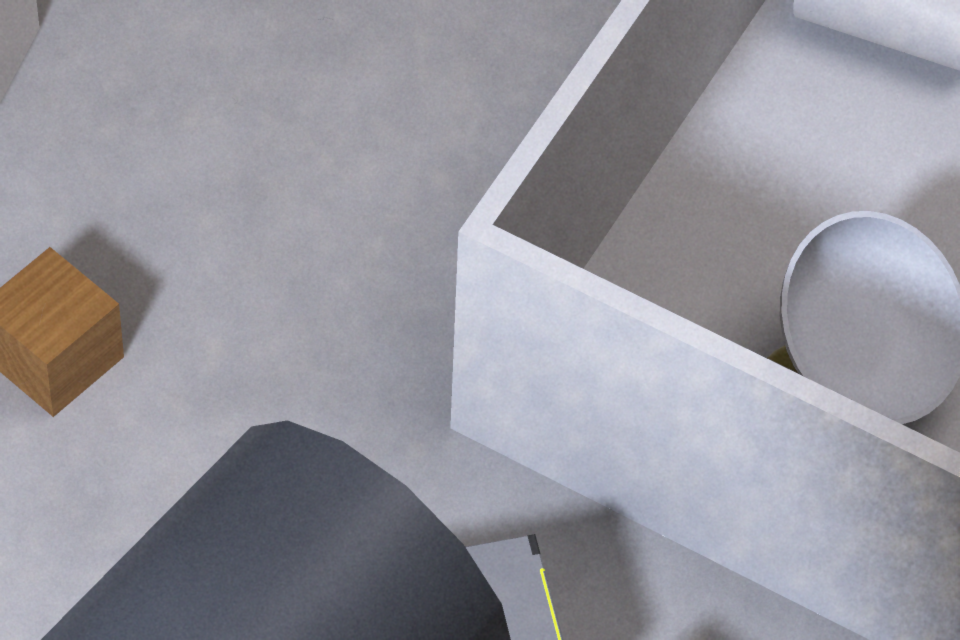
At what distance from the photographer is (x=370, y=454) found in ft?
6.130

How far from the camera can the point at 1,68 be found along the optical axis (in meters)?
1.959

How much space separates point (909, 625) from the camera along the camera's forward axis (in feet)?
5.875

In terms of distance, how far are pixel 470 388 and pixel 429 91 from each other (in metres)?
0.214

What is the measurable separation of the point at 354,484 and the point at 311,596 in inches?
1.54

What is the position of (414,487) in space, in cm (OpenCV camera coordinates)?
(-3.2, 8.1, 185.9)

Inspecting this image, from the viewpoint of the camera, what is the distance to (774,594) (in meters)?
1.832

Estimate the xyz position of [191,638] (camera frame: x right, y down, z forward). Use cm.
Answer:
(-8.3, 9.1, 110.5)

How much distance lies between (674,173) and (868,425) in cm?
30.9

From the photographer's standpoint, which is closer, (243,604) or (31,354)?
(243,604)

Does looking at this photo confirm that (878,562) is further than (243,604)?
Yes

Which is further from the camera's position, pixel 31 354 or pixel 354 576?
pixel 31 354

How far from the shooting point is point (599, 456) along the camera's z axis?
1.822m

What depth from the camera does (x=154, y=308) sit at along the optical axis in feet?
6.270

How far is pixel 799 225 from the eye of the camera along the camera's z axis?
194.5cm

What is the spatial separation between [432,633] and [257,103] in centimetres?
88.0

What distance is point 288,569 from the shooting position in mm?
1118
